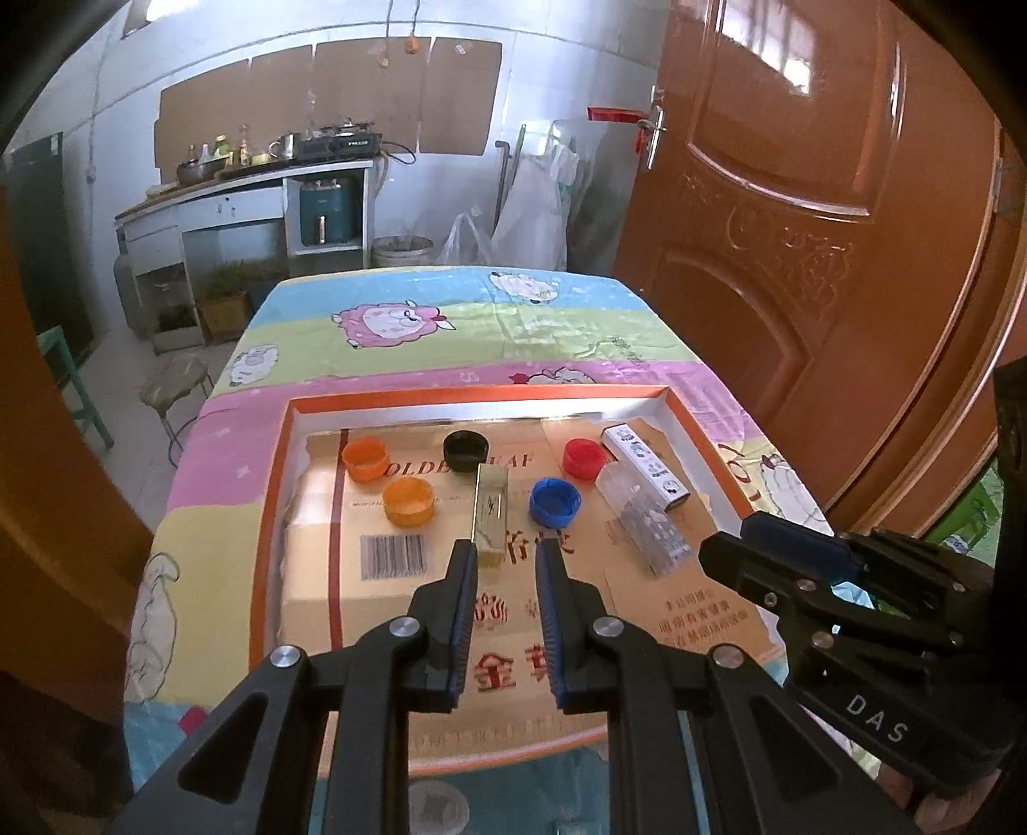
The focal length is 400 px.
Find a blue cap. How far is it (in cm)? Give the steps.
Pixel: (554, 503)
Opposite edges: (530, 491), (576, 514)
Size in the image = √((576 - 530)² + (514 - 491)²) = 51 px
Physical size ≈ 3.1 cm
Distance from the camera = focal length · physical size / size in the image = 400 · 3.1 / 51 = 24.3 cm
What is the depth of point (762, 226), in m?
0.51
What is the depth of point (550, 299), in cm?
48.8
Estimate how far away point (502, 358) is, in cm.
36.6
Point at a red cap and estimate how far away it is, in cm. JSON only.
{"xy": [583, 456], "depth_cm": 26.6}
